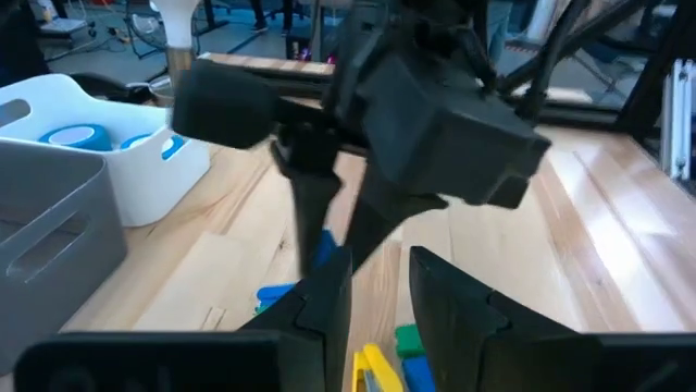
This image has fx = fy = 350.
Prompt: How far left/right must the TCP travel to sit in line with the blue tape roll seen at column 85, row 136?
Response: Left 29.8 centimeters

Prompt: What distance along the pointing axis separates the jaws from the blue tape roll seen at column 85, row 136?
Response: 28.0 centimeters

